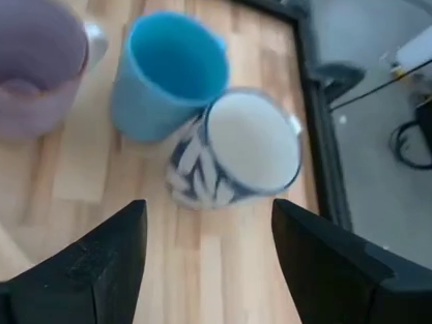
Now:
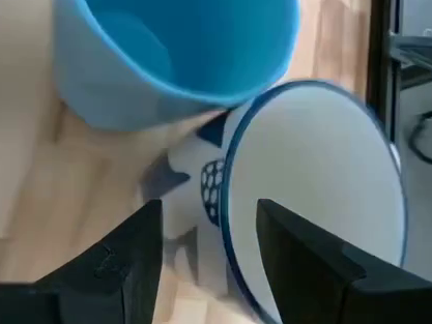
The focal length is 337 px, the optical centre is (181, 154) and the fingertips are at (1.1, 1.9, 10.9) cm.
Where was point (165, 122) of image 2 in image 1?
[177, 124]
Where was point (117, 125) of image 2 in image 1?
[151, 137]
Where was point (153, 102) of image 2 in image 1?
[171, 110]
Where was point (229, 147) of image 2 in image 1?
[205, 129]
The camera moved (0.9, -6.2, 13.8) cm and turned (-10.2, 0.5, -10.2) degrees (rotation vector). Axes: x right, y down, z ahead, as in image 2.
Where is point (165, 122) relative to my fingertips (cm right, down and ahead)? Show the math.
In image 1: (177, 124)
Lens distortion: small
With the camera's turn undone = (177, 124) rotated by (10.2, -0.5, 10.2) degrees = (185, 62)
Shift in y = 62 - 122 = -60 px
Pixels from centre = 62 - 154 = -92 px
Depth = (focal length * move down - pixels from centre * move ahead) / shift = (337 * (-6.2) - (-92) * 13.8) / (-60) = (-2089.4 - (-1269.6)) / (-60) = -819.8 / (-60) = 13.7 cm
Right of the camera = (x - centre x) * depth / focal length = (165 - 181) * 13.7 / 337 = -0.7 cm
Down from the camera = (y - centre y) * depth / focal length = (122 - 154) * 13.7 / 337 = -1.3 cm
From the fingertips = (right, down, depth) - fingertips = (-0.7, -1.3, 13.7) - (1.1, 1.9, 10.9) = (-1.8, -3.2, 2.8) cm
Would the fingertips close on that exact spot? no
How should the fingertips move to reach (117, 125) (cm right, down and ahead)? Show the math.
In image 1: (151, 137)
Lens distortion: small
With the camera's turn undone = (151, 137) rotated by (10.2, -0.5, 10.2) degrees = (156, 70)
Shift in y = 70 - 125 = -55 px
Pixels from centre = 70 - 154 = -84 px
Depth = (focal length * move down - pixels from centre * move ahead) / shift = (337 * (-6.2) - (-84) * 13.8) / (-55) = (-2089.4 - (-1159.2)) / (-55) = -930.2 / (-55) = 16.9 cm
Right of the camera = (x - centre x) * depth / focal length = (117 - 181) * 16.9 / 337 = -3.2 cm
Down from the camera = (y - centre y) * depth / focal length = (125 - 154) * 16.9 / 337 = -1.5 cm
From the fingertips = (right, down, depth) - fingertips = (-3.2, -1.5, 16.9) - (1.1, 1.9, 10.9) = (-4.3, -3.4, 6.0) cm
Would the fingertips close on that exact spot? no
